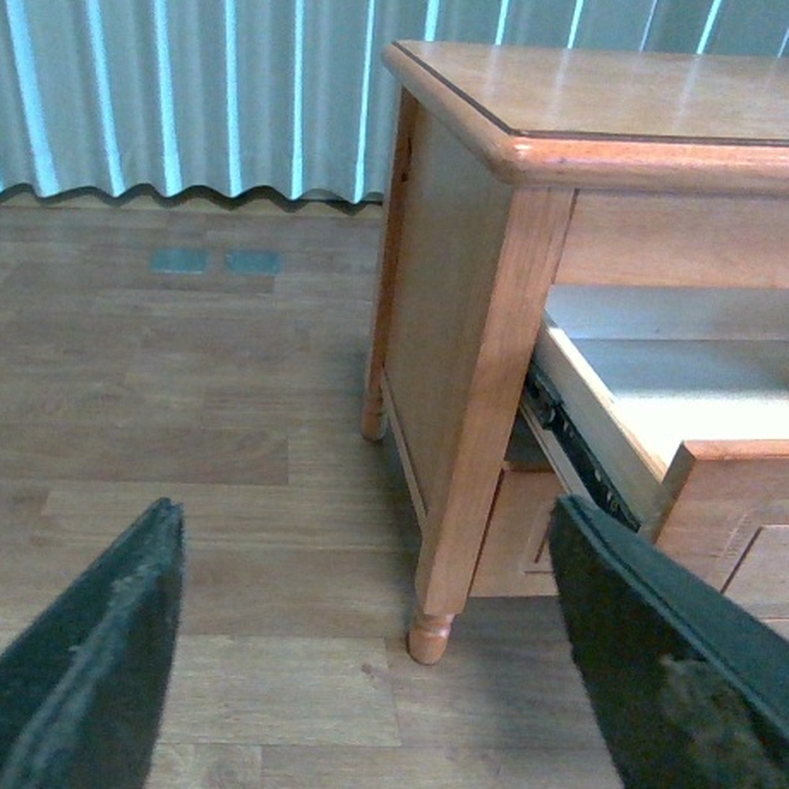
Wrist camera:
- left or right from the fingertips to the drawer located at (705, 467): right
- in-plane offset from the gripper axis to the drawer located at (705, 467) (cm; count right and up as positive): [16.8, -11.0]
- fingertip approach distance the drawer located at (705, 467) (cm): 15.9
